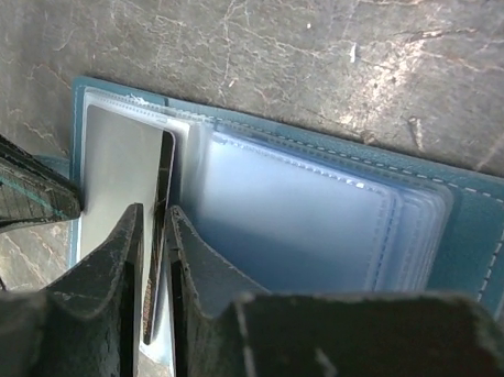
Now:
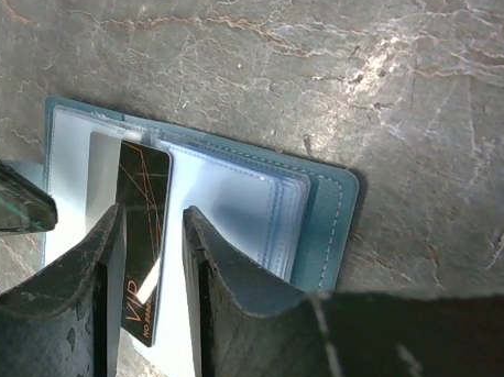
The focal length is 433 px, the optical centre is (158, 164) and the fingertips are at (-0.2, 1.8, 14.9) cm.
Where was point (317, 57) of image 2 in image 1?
[432, 3]
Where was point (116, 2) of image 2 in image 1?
out of view
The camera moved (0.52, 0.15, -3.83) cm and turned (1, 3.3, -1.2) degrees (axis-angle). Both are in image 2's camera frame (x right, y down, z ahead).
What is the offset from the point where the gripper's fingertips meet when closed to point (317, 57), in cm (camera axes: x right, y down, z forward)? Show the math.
Same point in image 1: (432, 3)
Lens distortion: small
Without the rotation = (432, 3) rotated by (-1, -3.3, 1.2) degrees = (400, 22)
Disparity in x = 400 − 317 = 83 px
Pixels from centre = 400 − 158 = 242 px
Depth = (focal length × move right − pixels from centre × move ahead) ÷ disparity = (433 × 0.52 − 242 × (-3.83)) ÷ 83 = (225.16 − (-926.86)) ÷ 83 = 1152.02 ÷ 83 = 13.9 cm
Right of the camera = (x − centre x) × depth ÷ focal length = (317 − 158) × 13.9 ÷ 433 = 5.1 cm
Down from the camera = (y − centre y) × depth ÷ focal length = (57 − 164) × 13.9 ÷ 433 = -3.4 cm
From the fingertips = (right, down, depth) − fingertips = (5.1, -3.4, 13.9) − (-0.2, 1.8, 14.9) = (5.3, -5.2, -1.0) cm
Between the fingers? no
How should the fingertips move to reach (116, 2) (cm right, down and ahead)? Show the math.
Same point in image 1: out of view, so can't triangulate
Estimated depth ≈ 19.5 cm
Right of the camera = (x − centre x) × depth ÷ focal length = (116 − 158) × 19.5 ÷ 433 = -1.9 cm
Down from the camera = (y − centre y) × depth ÷ focal length = (2 − 164) × 19.5 ÷ 433 = -7.3 cm
From the fingertips = (right, down, depth) − fingertips = (-1.9, -7.3, 19.5) − (-0.2, 1.8, 14.9) = (-1.7, -9.1, 4.6) cm
Between the fingers? no
